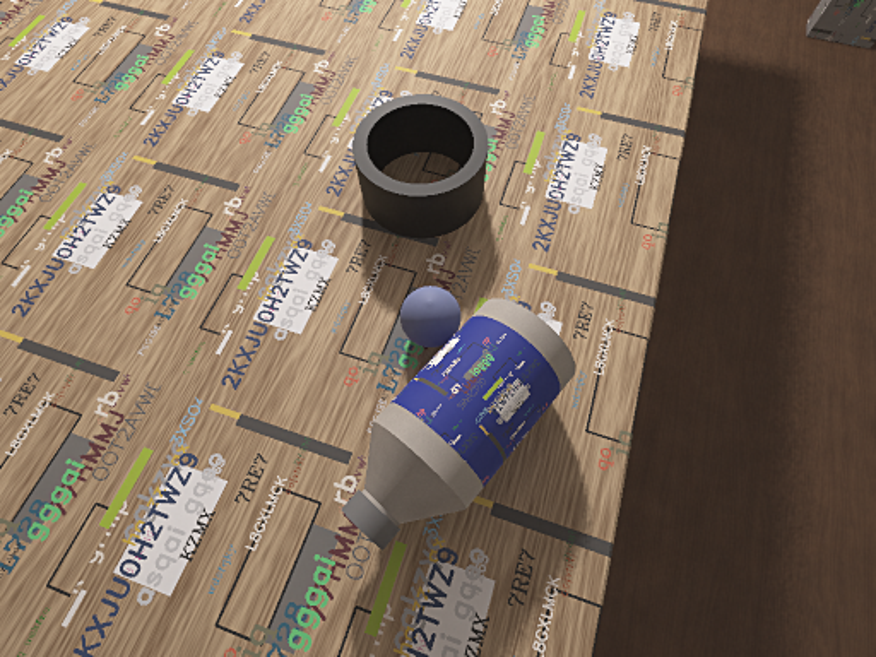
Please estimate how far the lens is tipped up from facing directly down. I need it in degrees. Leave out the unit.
25
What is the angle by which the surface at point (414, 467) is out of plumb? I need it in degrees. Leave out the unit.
53
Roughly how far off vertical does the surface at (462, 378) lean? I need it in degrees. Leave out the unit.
78
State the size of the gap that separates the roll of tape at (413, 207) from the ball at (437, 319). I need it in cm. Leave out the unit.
5.6
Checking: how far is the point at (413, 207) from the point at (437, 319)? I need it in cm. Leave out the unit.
8.8
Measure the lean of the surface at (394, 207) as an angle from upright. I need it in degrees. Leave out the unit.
0
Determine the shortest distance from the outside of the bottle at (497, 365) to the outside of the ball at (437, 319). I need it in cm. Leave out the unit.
0.7
